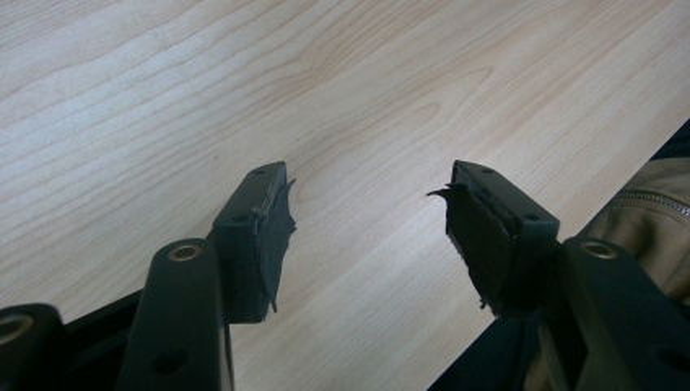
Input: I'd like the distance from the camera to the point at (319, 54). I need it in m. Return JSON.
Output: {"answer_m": 0.199}
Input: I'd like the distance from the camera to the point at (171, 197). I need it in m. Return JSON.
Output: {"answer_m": 0.173}
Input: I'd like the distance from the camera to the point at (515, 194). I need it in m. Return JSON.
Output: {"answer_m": 0.087}
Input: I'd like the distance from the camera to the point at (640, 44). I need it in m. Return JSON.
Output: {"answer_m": 0.273}
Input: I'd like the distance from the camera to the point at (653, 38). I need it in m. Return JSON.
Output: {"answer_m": 0.278}
